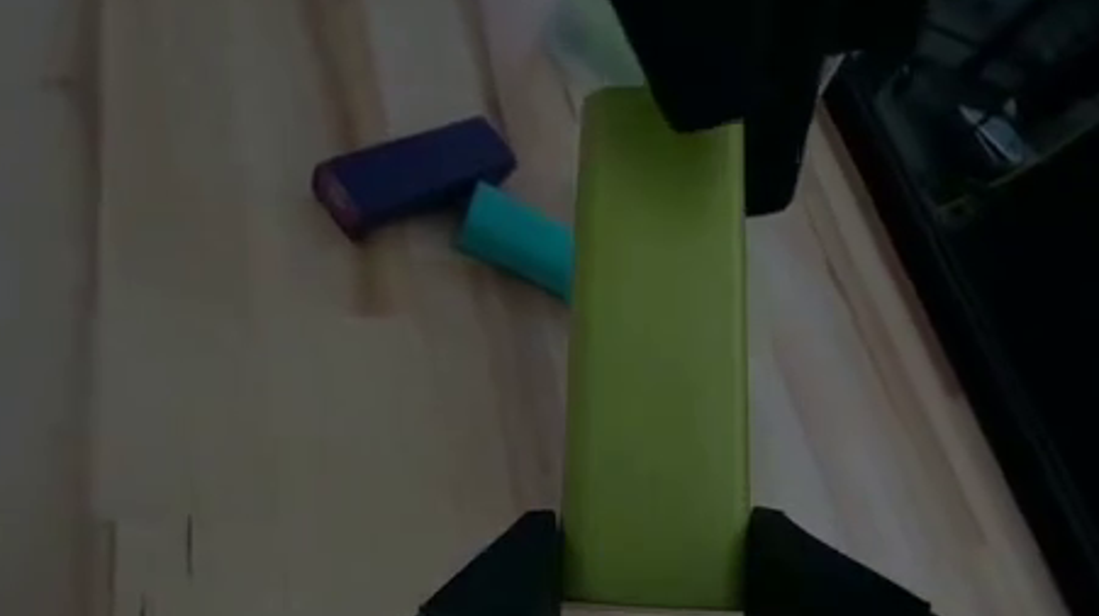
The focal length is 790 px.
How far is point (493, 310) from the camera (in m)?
0.275
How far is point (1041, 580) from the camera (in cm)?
36.1
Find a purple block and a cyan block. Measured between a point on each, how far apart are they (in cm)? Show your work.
Purple block: at (415, 169), depth ≈ 26.9 cm
Cyan block: at (512, 237), depth ≈ 27.7 cm
Difference across the image ≈ 3.9 cm
Depth difference = 27.7 − 26.9 = 0.8 cm
Distance = √(difference across the image² + depth difference²) = √(3.9² + 0.8²) = 4.0 cm
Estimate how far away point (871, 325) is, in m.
0.391
